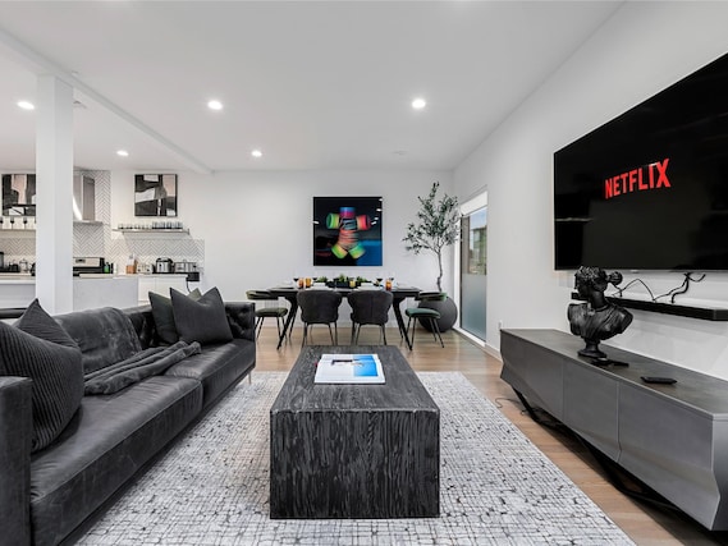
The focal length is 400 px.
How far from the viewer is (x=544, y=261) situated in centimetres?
377

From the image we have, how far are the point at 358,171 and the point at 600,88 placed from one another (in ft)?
15.2

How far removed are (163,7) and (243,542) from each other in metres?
3.17

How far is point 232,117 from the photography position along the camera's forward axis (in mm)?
4574

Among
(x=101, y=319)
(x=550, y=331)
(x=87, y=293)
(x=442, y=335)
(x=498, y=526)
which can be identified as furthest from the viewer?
(x=442, y=335)

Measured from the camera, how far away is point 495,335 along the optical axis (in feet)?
16.8

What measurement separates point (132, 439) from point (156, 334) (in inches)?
66.0

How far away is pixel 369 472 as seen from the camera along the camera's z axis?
5.52 ft

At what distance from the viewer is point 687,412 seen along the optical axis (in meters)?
1.55

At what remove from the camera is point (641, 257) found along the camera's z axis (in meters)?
2.42

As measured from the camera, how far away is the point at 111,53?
320 cm

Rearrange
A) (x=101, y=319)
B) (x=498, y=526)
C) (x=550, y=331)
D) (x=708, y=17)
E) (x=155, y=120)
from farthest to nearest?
1. (x=155, y=120)
2. (x=550, y=331)
3. (x=101, y=319)
4. (x=708, y=17)
5. (x=498, y=526)

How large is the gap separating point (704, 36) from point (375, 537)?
2.84m

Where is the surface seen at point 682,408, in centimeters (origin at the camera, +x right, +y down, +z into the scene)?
(121, 52, 158)

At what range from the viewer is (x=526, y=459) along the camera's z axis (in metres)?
2.28

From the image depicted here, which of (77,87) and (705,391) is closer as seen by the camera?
(705,391)

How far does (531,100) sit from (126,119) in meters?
4.38

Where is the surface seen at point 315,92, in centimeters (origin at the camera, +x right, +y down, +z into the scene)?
(-49, -180, 399)

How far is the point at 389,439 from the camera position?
1.68 meters

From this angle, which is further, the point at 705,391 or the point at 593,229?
the point at 593,229

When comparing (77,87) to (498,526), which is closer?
(498,526)

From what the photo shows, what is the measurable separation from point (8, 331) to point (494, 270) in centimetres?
479

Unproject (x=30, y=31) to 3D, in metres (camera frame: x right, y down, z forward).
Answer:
(-2.50, -1.81, 2.91)
